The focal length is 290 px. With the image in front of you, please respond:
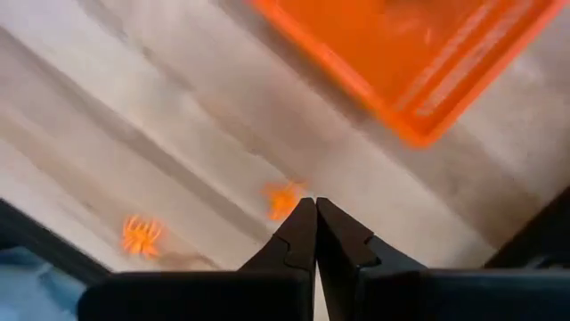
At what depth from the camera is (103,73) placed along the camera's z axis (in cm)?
17.3

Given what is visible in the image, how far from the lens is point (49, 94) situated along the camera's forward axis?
0.575 feet

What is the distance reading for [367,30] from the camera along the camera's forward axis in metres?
0.165

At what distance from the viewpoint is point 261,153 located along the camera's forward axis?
0.602 feet

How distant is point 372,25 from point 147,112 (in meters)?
0.144

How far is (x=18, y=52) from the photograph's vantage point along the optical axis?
17.0 centimetres

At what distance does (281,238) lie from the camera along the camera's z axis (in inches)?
2.84

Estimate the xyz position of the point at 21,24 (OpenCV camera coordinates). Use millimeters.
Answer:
(-156, -79, 167)

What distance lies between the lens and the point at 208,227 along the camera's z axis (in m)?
0.195

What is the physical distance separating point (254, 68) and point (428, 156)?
12.2cm

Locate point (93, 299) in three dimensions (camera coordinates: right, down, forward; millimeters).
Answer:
(-24, 17, 35)

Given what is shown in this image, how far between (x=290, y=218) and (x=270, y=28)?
0.125m

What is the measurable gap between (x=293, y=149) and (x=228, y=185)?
0.049m

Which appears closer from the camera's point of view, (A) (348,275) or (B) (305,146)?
(A) (348,275)

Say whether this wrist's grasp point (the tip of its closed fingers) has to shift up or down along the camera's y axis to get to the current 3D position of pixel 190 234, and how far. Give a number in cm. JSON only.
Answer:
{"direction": "down", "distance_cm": 3.2}

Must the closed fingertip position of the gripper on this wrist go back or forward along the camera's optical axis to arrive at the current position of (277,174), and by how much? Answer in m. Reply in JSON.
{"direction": "forward", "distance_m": 0.077}

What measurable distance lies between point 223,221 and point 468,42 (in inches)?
6.80

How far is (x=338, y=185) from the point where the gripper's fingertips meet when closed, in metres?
0.081

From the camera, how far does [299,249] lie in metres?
0.066

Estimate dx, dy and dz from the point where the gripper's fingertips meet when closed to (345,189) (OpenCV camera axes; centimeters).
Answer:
(2.5, 0.0, 7.9)

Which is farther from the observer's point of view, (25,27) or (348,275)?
(25,27)

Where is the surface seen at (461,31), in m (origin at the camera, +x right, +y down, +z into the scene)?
(0.086, -0.065, 0.144)

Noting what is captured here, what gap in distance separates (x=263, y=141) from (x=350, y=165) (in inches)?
2.26

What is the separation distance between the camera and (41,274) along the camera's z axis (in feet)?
0.661

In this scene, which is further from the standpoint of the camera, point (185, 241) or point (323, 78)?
point (185, 241)
